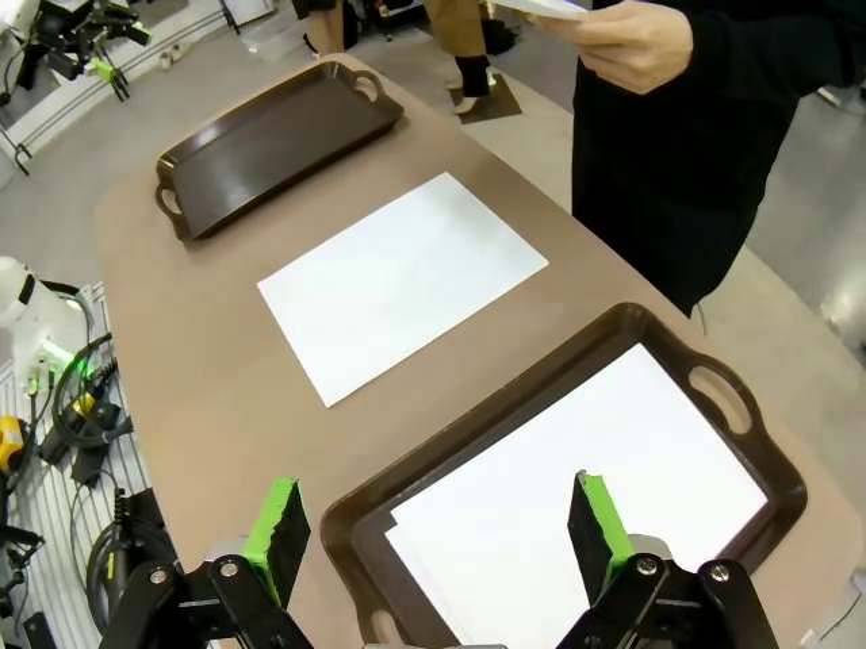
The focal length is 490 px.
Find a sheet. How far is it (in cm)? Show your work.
Location: (371, 296)
Endpoints: (291, 346), (495, 216)
Apparent size = sqrt((495 - 291)**2 + (346 - 216)**2) = 242 px
Actual size ~ 29.3 cm
Distance from the camera = focal length * actual size / apparent size = 490 * 29.3 / 242 = 59.3 cm
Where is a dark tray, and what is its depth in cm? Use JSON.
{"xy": [314, 118], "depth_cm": 75.6}
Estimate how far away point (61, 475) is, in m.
0.655
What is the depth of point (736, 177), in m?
0.534
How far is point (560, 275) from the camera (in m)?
0.539
